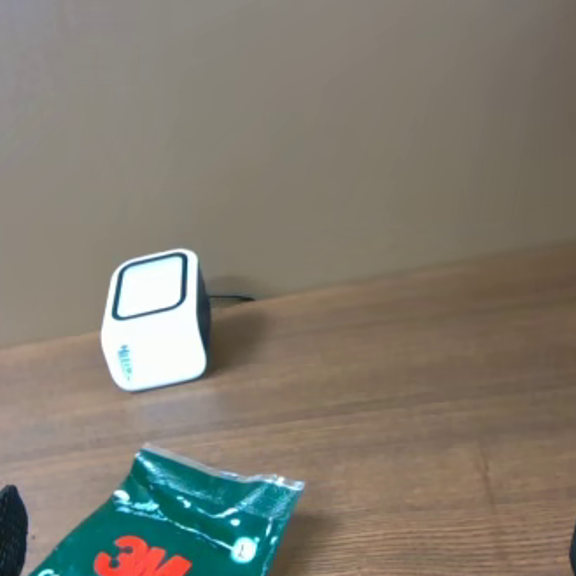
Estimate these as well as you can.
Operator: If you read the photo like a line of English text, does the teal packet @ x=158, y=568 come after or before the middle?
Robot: before
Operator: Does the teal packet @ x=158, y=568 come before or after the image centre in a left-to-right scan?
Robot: before
